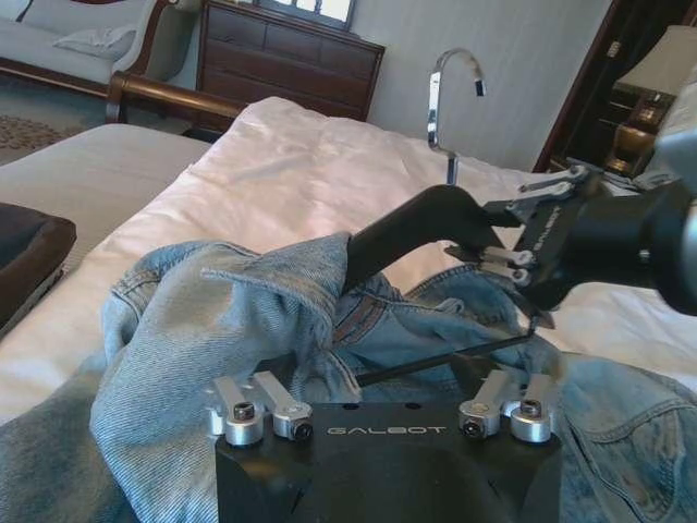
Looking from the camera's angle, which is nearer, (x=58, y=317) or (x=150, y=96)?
(x=58, y=317)

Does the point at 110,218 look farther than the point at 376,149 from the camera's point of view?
No

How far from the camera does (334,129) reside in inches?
50.81

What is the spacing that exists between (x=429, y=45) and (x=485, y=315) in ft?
10.720

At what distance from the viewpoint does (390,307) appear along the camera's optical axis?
1.013ft

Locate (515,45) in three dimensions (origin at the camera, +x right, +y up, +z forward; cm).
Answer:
(122.4, 163.8, 315.6)

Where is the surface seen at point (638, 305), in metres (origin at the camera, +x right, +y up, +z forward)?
(0.490, -0.067, 0.724)

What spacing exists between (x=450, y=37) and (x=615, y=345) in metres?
3.099

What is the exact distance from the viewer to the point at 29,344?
0.305 m

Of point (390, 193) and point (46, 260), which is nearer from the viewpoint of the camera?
point (46, 260)

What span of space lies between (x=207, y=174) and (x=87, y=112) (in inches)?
102.77

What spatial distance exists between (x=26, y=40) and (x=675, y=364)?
3228 millimetres

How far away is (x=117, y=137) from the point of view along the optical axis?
4.175 feet

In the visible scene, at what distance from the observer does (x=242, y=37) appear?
2.645 meters

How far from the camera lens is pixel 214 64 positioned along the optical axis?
106.72 inches

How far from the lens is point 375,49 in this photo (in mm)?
2702

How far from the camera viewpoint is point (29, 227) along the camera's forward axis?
0.412m

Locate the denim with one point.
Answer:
[304,360]
